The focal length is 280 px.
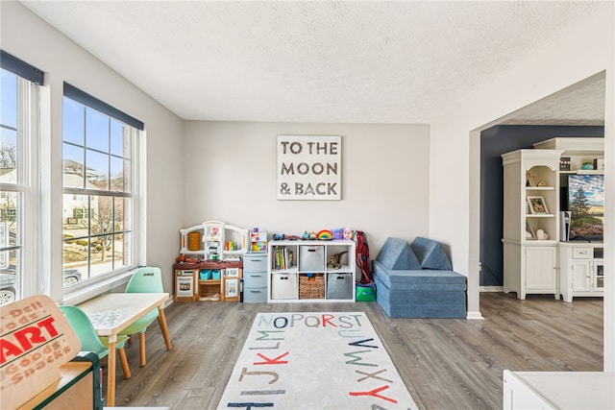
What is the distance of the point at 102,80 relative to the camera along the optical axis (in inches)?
99.0

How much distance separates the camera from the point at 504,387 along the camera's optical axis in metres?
1.15

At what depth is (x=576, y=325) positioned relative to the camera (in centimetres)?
315

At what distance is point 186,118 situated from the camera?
13.7 ft

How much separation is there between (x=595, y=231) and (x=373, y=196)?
3.26 m

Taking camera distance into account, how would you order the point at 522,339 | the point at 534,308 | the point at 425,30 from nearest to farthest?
the point at 425,30
the point at 522,339
the point at 534,308

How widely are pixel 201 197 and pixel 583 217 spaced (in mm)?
5763

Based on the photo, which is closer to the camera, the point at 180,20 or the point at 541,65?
the point at 180,20

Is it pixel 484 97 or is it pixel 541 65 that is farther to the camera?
pixel 484 97

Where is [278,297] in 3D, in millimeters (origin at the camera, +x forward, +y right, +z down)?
(3889, -412, 1297)

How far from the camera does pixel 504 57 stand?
2361 mm

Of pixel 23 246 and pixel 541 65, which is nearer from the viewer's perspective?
pixel 23 246

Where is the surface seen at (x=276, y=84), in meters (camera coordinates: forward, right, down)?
(2.90, -0.33, -1.27)

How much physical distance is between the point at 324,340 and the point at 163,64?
3027 millimetres

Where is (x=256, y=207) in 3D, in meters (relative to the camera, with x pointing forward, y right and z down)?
(4.31, -0.80, 0.04)

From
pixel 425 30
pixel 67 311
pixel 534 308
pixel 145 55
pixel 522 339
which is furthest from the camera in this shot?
pixel 534 308

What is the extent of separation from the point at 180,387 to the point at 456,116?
4.13m

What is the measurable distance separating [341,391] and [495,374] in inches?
50.6

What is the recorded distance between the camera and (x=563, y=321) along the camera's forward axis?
3.28 metres

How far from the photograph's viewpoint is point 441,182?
13.2 feet

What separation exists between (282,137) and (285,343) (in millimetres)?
2856

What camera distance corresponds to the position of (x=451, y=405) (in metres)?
1.88

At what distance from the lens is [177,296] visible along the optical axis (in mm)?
3902
